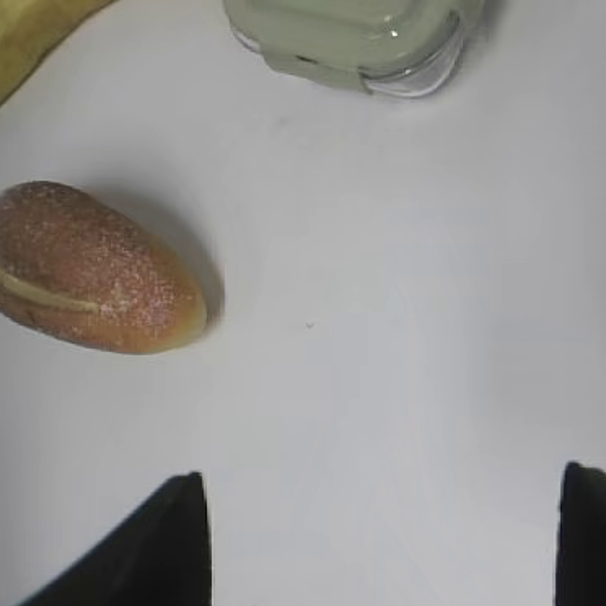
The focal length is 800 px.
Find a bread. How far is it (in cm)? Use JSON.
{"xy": [70, 269], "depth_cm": 32.1}
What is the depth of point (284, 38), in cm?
31.1
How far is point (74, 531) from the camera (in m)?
0.37
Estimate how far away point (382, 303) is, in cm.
33.9
